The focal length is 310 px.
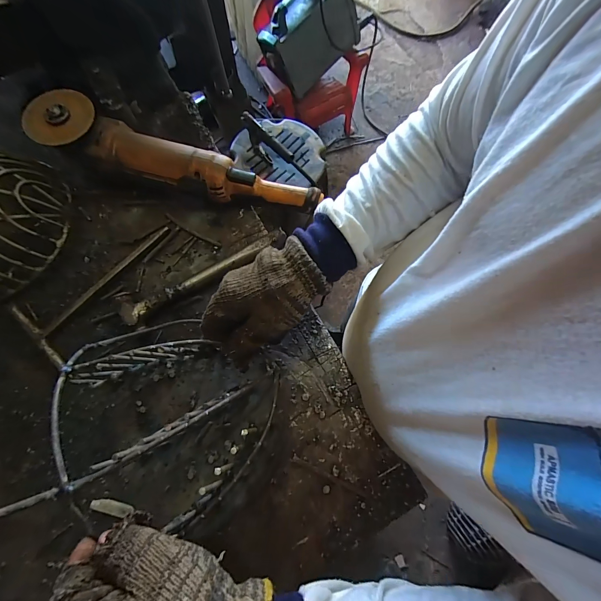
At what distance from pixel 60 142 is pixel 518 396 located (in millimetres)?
528

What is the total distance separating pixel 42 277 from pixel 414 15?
2.551 meters

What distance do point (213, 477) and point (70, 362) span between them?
200 mm

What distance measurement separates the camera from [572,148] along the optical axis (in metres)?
0.147

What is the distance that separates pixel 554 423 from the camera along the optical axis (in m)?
0.155

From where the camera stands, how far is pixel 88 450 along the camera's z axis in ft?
1.201

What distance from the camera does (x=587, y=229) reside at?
0.140 meters

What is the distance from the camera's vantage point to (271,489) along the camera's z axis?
0.343 m

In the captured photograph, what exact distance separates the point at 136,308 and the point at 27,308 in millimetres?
162

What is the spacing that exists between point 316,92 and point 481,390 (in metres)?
1.526

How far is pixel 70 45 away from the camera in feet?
1.404

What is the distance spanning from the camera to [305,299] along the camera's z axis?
0.302m

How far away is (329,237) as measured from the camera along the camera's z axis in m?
0.297

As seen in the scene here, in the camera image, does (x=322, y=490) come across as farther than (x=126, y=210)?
No

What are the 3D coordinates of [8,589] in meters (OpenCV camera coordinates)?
(-0.312, 0.308, 0.328)

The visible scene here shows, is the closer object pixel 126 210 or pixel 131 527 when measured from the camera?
pixel 131 527

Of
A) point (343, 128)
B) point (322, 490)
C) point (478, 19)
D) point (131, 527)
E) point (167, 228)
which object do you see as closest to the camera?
point (131, 527)

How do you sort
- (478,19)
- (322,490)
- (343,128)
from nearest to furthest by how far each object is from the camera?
(322,490)
(343,128)
(478,19)

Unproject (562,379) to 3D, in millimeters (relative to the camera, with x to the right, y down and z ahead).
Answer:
(135, 41, 158)

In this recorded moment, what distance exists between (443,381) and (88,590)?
282 mm

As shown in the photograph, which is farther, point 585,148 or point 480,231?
point 480,231

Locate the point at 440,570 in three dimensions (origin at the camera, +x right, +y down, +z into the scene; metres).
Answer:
(0.481, 0.932, 1.061)

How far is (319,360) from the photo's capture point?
38.9cm
